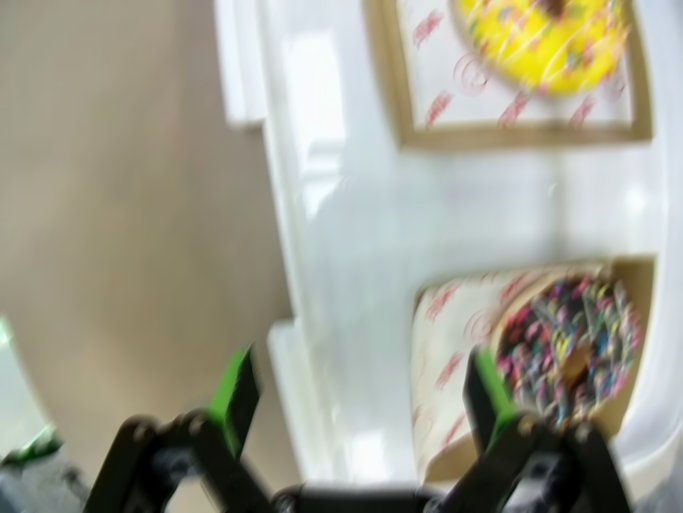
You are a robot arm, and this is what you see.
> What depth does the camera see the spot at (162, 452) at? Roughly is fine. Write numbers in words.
Nine centimetres.
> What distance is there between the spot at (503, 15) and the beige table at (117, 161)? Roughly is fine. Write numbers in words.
Twenty-two centimetres.
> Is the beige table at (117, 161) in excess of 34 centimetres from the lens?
No.
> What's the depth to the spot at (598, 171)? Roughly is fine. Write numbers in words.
Eighteen centimetres.
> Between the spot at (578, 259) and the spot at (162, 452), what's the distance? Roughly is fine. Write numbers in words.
Twenty-two centimetres.
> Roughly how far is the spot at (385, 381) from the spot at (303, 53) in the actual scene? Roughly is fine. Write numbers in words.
Eighteen centimetres.
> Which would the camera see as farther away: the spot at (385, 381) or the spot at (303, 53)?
The spot at (385, 381).
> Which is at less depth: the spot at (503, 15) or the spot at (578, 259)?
The spot at (503, 15).
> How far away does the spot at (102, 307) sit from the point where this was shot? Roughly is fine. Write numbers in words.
Twenty-two centimetres.
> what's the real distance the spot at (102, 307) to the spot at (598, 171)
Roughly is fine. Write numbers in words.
Thirty-one centimetres.
